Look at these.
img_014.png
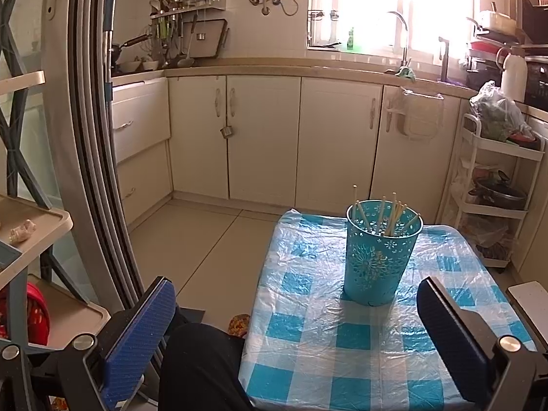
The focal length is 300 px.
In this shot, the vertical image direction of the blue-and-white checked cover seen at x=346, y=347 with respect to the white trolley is down.
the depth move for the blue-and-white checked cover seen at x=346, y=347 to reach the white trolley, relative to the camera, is farther
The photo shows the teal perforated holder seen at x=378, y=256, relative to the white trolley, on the left.
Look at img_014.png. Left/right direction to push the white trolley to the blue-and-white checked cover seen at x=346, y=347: left.
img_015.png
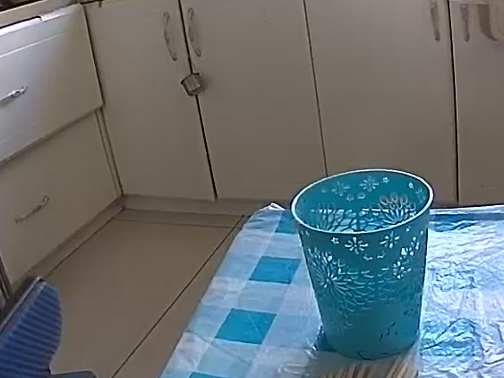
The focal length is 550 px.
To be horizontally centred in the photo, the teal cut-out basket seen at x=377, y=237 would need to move left.
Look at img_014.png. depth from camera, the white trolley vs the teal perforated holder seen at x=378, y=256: farther
